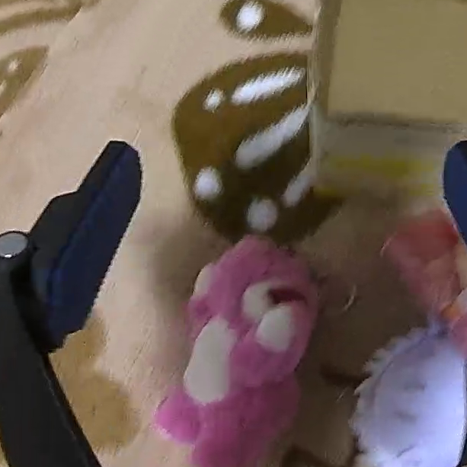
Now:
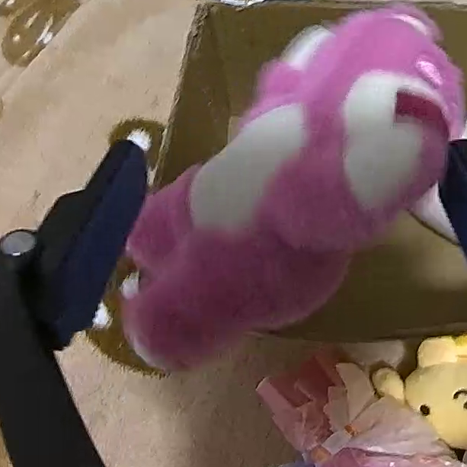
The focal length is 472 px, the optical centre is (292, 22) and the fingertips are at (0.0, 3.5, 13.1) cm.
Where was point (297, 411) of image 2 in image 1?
[424, 268]
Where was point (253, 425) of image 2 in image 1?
[374, 291]
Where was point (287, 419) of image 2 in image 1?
[415, 277]
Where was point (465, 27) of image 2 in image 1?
out of view
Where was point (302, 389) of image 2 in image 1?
[427, 244]
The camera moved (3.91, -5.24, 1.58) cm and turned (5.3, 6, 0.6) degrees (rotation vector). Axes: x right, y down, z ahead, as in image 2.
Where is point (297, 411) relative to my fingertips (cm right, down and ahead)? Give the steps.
Same point in image 1: (424, 268)
Lens distortion: too large to triangulate
Estimated depth: about 16.0 cm
Right of the camera: about 0.2 cm
Down from the camera: about 17.7 cm
Offset = (right, down, depth) - fingertips = (0.2, 17.7, 16.0) - (0.0, 3.5, 13.1) = (0.2, 14.2, 2.9) cm
If I closed now, would that point be between the fingertips? no
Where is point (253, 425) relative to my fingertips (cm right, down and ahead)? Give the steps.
Same point in image 1: (374, 291)
Lens distortion: too large to triangulate
Estimated depth: about 17.6 cm
Right of the camera: about -2.0 cm
Down from the camera: about 20.9 cm
Offset = (right, down, depth) - fingertips = (-2.0, 20.9, 17.6) - (0.0, 3.5, 13.1) = (-2.0, 17.4, 4.5) cm
If I closed now, would that point be between the fingertips? no
